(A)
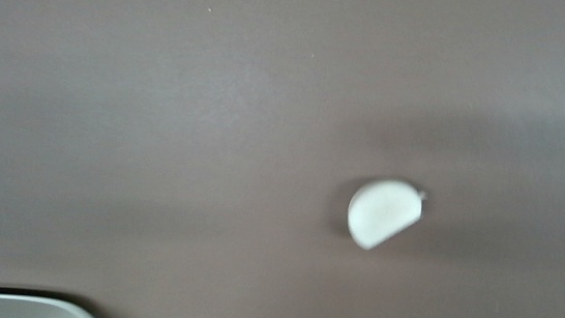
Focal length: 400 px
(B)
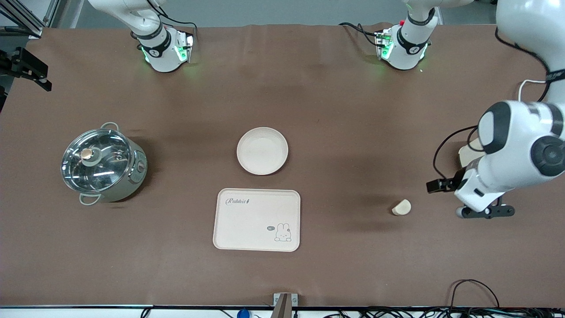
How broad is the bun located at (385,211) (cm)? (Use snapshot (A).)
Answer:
6.4 cm
